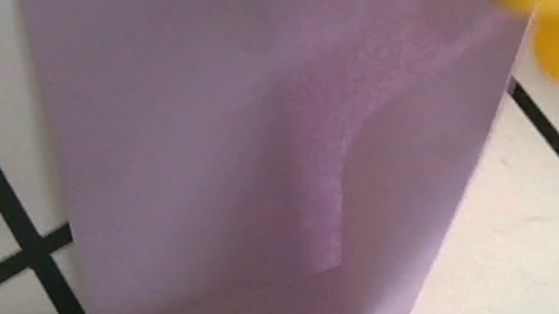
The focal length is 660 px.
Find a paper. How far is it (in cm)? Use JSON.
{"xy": [274, 49], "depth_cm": 13.8}
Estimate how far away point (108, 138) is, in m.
0.13
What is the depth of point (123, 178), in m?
0.12
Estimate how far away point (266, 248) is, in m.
0.12
